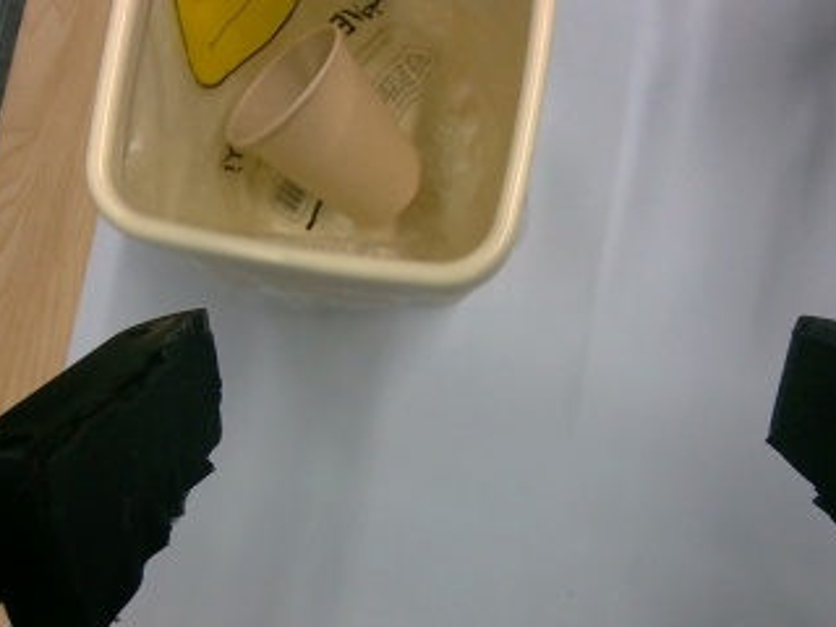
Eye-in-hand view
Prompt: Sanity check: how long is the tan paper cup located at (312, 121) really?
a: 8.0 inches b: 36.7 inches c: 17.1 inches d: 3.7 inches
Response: d

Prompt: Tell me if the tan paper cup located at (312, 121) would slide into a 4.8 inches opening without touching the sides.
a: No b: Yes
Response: b

